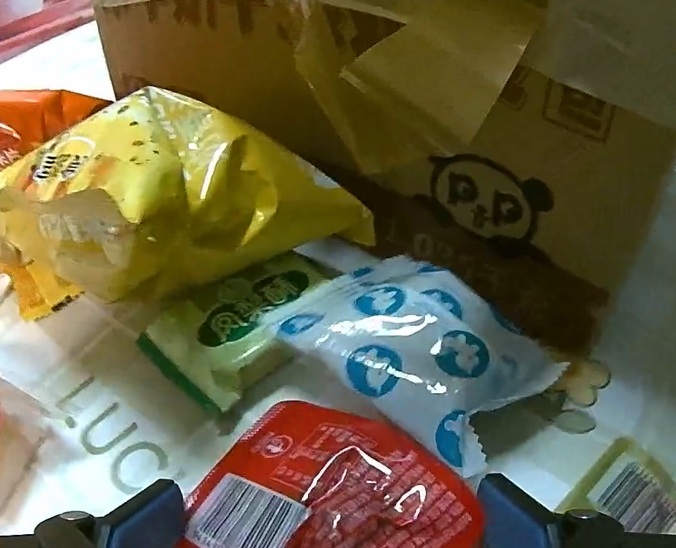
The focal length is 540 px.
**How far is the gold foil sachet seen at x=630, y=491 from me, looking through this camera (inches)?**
Looks like 5.9 inches.

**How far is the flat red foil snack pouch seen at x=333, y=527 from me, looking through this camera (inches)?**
Looks like 5.2 inches.

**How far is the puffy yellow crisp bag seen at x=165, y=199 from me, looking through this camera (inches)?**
Looks like 5.6 inches.

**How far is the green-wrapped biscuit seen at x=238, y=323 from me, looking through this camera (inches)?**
Looks like 7.5 inches.

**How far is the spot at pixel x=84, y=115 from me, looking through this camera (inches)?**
Looks like 10.9 inches.

